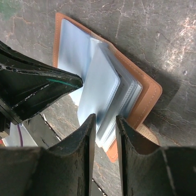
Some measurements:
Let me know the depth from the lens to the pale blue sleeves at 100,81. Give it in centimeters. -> 14.9 cm or so.
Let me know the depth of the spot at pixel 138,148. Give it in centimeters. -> 7.1 cm or so.
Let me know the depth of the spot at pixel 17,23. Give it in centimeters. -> 31.4 cm or so.
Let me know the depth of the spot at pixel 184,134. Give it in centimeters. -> 12.7 cm or so.
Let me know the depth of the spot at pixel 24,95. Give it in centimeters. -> 17.3 cm or so.
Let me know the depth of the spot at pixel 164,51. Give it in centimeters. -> 12.1 cm or so.
